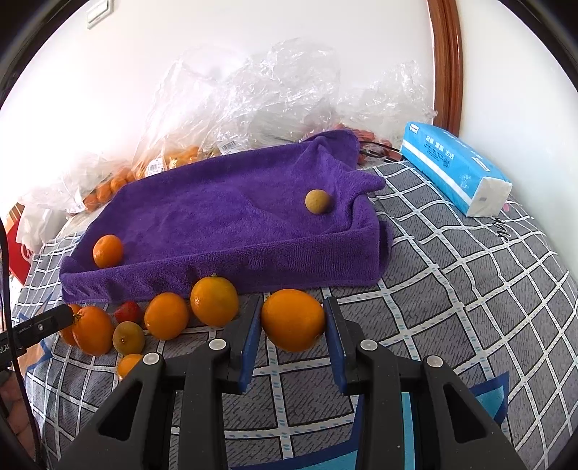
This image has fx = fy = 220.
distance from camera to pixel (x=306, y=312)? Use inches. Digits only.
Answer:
3.9
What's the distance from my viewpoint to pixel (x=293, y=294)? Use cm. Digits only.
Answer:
10.6
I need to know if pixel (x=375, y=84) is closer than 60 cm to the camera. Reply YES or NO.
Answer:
YES
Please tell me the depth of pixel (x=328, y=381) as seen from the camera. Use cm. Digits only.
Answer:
11.0
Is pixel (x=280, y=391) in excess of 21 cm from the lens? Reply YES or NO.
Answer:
NO
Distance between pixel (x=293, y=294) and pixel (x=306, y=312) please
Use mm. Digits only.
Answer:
12
